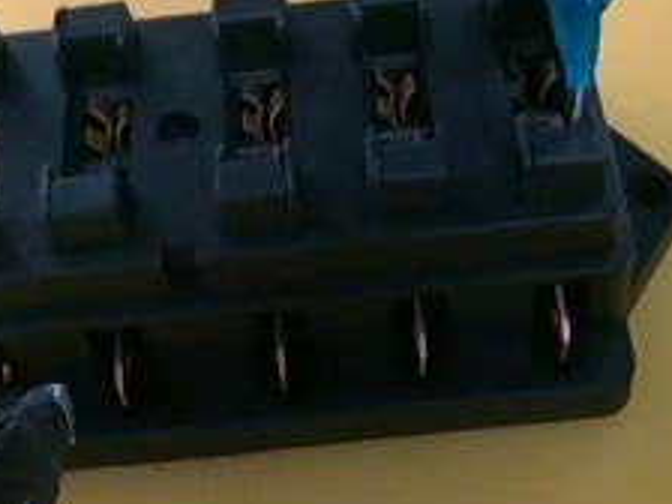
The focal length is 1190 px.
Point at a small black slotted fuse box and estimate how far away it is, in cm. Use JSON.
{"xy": [265, 220], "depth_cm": 11.5}
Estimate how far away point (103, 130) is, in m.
0.128
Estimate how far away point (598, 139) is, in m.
0.113
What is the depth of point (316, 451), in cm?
13.7
